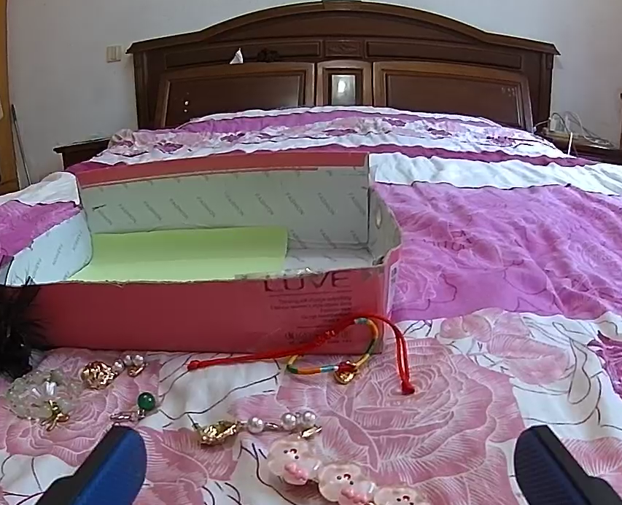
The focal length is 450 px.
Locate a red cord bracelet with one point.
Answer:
[342, 354]

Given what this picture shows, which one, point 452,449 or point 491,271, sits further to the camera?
point 491,271

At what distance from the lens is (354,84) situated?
1.93m

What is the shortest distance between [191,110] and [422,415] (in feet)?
6.69

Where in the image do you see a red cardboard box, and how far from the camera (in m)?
(211,314), 0.237 m

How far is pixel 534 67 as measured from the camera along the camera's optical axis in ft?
6.16

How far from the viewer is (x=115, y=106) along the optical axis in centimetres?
211.1

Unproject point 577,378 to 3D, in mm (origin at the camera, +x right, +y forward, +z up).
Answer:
(140, 198, -63)

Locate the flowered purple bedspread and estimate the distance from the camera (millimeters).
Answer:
(582, 263), 355 millimeters

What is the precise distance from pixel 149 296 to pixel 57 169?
2.48 meters

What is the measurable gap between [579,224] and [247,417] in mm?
447

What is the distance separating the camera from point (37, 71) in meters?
2.04

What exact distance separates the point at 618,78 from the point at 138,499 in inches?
104.22

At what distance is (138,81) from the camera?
203.2 cm

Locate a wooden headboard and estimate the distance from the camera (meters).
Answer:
(342, 66), 1.918 meters

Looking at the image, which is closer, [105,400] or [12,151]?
[105,400]

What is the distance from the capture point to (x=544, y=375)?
20.8cm

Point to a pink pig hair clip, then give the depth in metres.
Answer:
[353,482], 0.147 metres

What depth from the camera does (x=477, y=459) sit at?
0.15 m

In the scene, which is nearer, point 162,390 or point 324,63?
point 162,390

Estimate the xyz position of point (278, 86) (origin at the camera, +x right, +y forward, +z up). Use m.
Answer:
(-0.149, 1.946, 0.762)

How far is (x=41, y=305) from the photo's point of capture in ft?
0.80
